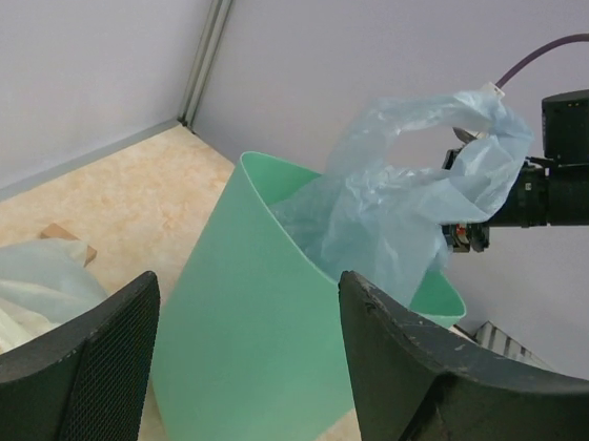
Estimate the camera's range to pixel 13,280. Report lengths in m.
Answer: Its depth is about 0.417 m.
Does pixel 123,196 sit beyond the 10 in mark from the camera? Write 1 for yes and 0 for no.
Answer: 1
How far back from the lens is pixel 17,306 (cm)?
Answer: The depth is 37.2 cm.
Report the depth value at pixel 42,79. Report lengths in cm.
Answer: 58.9 cm.
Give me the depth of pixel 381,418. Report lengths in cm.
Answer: Somewhere near 10.4 cm.
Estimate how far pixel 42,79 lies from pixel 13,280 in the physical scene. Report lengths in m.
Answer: About 0.314 m.
